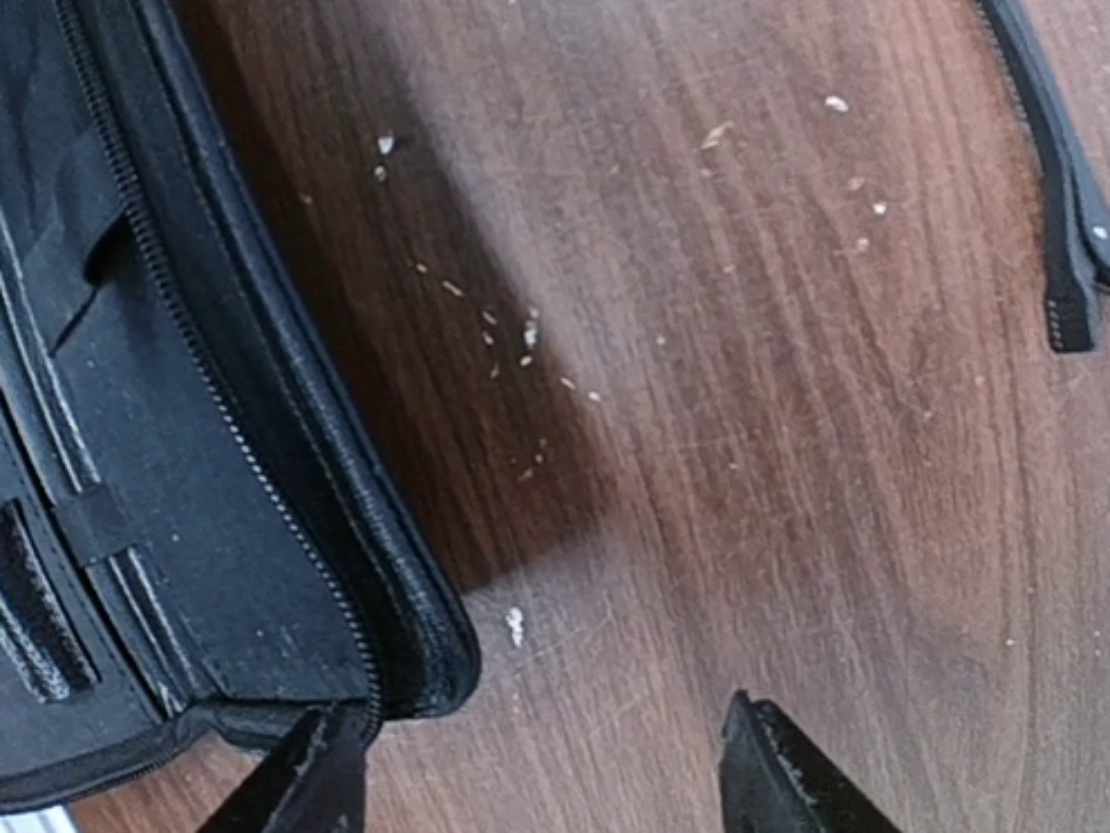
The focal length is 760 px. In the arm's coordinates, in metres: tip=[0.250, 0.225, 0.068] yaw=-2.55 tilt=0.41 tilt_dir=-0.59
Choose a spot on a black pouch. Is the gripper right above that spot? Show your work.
Black pouch: at (106, 527)
Spot straight below the gripper: (585, 590)
Offset right in the image ≈ -0.115 m
Offset up in the image ≈ 0.008 m
Image right, in the arm's axes = (cos(yaw), sin(yaw)) = (cos(-2.55), sin(-2.55)) = (-0.830, -0.558)
Image up, in the arm's axes = (-sin(yaw), cos(yaw)) = (0.558, -0.830)
Move = offset right × image right + offset up × image up = -0.115 × (-0.830, -0.558) + 0.008 × (0.558, -0.830) = (0.100, 0.058) m
Goal = tip + move = (0.250, 0.225) + (0.100, 0.058) = (0.350, 0.283) m
Length of the move = √(0.100² + 0.058²) = 0.116 m
Lined up (within 0.02 m)? 0.116 ≥ 0.02, so no
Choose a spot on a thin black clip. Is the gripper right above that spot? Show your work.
Thin black clip: at (1090, 254)
Spot straight below the gripper: (585, 590)
Offset right in the image ≈ 0.098 m
Offset up in the image ≈ 0.067 m
Image right, in the arm's axes = (cos(yaw), sin(yaw)) = (cos(-2.55), sin(-2.55)) = (-0.830, -0.558)
Image up, in the arm's axes = (-sin(yaw), cos(yaw)) = (0.558, -0.830)
Move = offset right × image right + offset up × image up = 0.098 × (-0.830, -0.558) + 0.067 × (0.558, -0.830) = (-0.044, -0.110) m
Goal = tip + move = (0.250, 0.225) + (-0.044, -0.110) = (0.206, 0.115) m
Length of the move = √((-0.044)² + (-0.110)²) = 0.118 m
Lined up (within 0.02 m)? 0.118 ≥ 0.02, so no
